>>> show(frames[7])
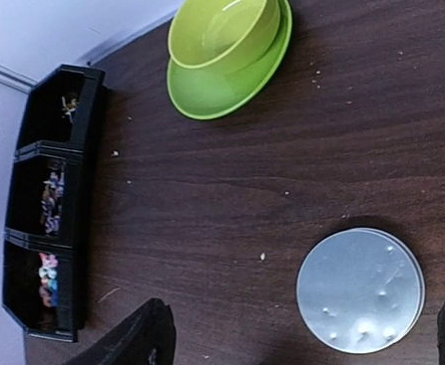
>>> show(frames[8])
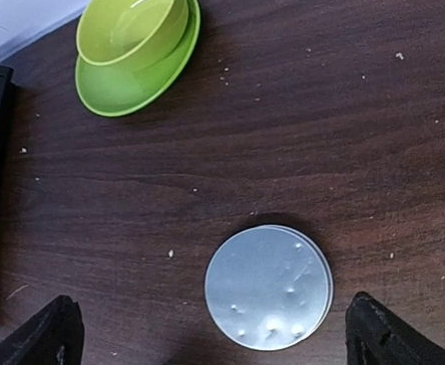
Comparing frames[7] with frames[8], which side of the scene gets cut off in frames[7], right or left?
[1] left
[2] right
2
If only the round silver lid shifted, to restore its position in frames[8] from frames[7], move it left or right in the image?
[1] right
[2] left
2
